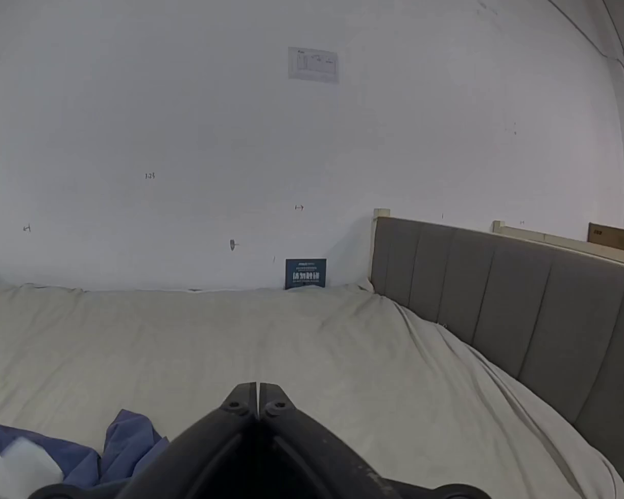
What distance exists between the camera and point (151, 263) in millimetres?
1063

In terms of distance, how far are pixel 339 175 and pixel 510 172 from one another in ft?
3.75

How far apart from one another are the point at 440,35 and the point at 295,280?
155.1cm

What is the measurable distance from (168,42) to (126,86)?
0.27 m

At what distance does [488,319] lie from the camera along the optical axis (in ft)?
1.86

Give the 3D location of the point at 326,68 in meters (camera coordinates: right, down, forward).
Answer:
(0.088, -0.792, 1.127)

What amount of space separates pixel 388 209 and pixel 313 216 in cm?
31.9

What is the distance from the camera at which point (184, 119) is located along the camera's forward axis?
1012mm

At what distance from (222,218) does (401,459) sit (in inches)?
39.96

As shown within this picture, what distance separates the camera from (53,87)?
31.50 inches

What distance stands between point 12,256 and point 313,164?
1486mm

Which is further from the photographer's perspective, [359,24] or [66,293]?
[359,24]

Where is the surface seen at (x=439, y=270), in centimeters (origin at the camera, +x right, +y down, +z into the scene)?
(35.7, 5.5, 76.7)

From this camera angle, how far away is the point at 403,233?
0.98 m

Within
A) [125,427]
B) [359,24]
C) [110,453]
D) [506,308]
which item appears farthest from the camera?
[359,24]

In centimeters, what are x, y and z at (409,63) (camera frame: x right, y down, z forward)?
(52.1, -92.0, 122.4)

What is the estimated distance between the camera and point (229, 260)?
1149 mm

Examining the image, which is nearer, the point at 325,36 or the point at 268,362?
the point at 268,362

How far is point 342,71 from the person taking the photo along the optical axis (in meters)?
1.15

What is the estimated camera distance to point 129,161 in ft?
3.20

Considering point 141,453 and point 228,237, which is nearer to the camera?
point 141,453

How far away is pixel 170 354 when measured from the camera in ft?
1.88

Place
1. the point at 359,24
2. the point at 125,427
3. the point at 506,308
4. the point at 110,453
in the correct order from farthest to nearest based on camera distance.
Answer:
the point at 359,24
the point at 506,308
the point at 125,427
the point at 110,453
